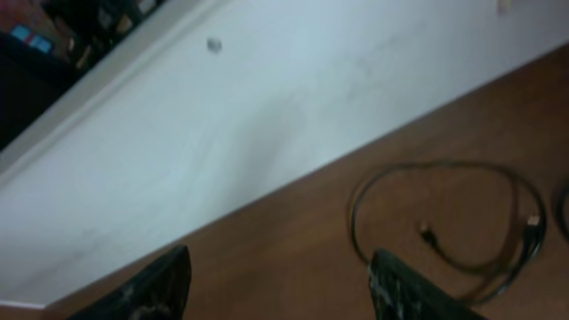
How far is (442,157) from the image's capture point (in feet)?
1.571

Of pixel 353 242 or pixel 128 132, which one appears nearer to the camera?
pixel 128 132

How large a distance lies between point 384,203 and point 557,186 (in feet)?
0.741

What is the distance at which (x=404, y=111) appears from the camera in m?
0.524

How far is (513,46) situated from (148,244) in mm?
868

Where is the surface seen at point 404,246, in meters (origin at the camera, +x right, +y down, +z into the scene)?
(0.190, 0.136, 0.445)

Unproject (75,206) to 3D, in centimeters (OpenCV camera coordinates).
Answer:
(-41.7, 9.6, 57.6)

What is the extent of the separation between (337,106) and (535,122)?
0.295 meters

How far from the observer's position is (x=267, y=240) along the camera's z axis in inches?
23.29

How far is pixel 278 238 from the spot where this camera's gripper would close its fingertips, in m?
0.500

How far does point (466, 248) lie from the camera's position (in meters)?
0.400

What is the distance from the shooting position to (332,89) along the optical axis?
1.500 feet

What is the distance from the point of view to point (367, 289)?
444mm

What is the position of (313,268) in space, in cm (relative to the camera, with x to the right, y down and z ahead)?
(5.6, 19.3, 51.0)

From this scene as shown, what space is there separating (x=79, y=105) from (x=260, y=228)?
392mm

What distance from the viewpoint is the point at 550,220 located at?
366 mm

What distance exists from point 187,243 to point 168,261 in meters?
0.700

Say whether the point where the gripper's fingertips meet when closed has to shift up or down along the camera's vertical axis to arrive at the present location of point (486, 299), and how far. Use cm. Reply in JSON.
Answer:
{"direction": "down", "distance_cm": 14.3}

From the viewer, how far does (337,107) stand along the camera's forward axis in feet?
1.598

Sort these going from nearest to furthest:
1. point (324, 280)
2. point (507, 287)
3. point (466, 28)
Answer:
point (507, 287)
point (466, 28)
point (324, 280)

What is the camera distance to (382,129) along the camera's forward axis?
0.551m

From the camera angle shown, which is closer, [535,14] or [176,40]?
[176,40]

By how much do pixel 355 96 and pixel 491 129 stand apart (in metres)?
0.222

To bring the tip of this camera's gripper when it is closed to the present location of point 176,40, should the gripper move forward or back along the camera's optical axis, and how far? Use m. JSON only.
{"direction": "forward", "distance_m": 0.263}

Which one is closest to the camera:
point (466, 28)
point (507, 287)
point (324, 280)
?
point (507, 287)

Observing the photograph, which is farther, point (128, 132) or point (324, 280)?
point (324, 280)

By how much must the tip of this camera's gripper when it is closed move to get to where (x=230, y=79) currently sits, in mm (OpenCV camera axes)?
(-73, -149, 319)
